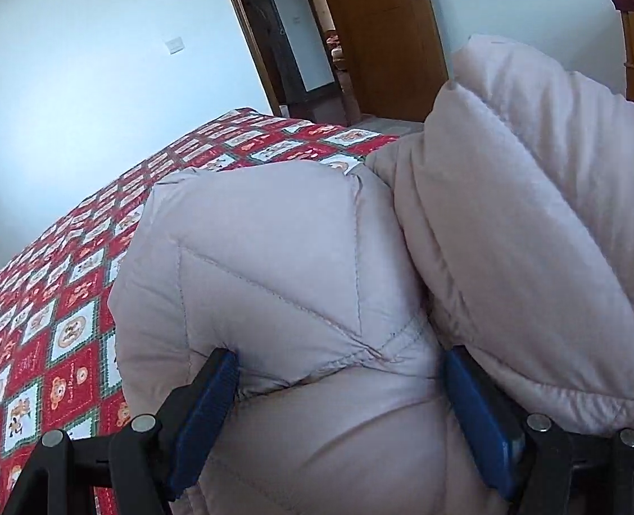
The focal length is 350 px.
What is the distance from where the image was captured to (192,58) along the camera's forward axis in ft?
5.47

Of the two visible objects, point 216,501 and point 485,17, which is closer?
point 216,501

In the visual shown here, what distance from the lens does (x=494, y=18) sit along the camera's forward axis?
1.32m

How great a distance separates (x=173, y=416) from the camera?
0.252 ft

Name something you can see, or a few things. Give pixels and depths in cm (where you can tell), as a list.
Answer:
- jacket (325, 279): 11.9 cm
- blanket (26, 352)

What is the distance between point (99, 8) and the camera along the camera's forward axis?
1247 millimetres

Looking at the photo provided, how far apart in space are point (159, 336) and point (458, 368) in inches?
4.39

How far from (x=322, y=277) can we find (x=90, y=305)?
1.260ft

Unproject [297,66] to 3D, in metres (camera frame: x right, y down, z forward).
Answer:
(-0.203, -1.706, 2.747)

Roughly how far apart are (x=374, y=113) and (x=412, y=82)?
0.55m

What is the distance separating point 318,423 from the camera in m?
0.10

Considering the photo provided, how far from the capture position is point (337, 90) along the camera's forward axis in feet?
9.95

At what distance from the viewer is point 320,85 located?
2.95m

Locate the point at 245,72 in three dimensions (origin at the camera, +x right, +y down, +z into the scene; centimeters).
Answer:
(-45.4, -112.4, 186.0)

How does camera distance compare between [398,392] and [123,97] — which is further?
[123,97]

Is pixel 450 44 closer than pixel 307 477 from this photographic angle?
No

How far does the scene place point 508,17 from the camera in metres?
1.25

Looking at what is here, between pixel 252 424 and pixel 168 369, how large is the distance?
41 millimetres
